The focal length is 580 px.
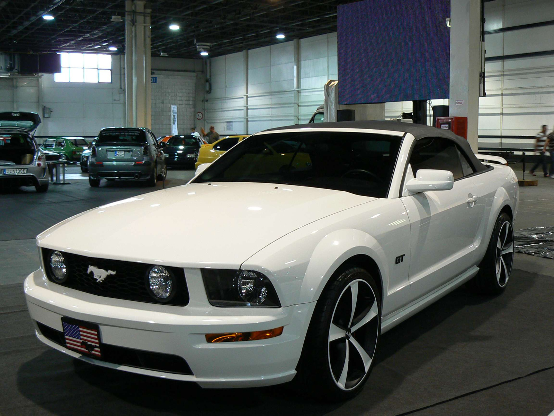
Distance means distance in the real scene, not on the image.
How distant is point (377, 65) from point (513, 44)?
945cm

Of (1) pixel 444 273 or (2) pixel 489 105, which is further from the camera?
(2) pixel 489 105

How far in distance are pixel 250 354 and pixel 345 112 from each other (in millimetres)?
16606

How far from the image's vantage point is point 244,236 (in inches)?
97.1

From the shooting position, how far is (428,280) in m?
3.45

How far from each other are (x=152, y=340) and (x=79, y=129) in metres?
37.0

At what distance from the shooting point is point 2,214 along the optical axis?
942 centimetres

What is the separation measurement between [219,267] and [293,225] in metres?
0.46

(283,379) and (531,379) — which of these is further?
(531,379)

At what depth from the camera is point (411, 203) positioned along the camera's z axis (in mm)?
3268

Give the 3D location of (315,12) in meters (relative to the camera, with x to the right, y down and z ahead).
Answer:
(1.81, -9.22, 27.33)

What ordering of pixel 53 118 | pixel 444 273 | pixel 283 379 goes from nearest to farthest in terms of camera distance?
pixel 283 379
pixel 444 273
pixel 53 118

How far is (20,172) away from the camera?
12266mm

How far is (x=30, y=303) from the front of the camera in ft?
8.89

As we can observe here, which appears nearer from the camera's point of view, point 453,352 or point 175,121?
point 453,352

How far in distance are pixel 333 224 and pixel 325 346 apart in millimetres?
561

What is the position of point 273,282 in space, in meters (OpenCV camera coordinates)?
(-0.01, 0.29, 2.29)

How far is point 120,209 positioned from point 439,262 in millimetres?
1931

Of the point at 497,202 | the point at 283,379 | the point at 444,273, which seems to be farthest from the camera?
the point at 497,202

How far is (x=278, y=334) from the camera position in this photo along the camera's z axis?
231 centimetres

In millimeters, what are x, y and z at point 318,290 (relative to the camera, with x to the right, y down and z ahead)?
(172, 345, 2424)

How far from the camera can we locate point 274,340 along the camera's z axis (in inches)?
90.7

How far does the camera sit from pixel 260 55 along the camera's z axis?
35750 millimetres
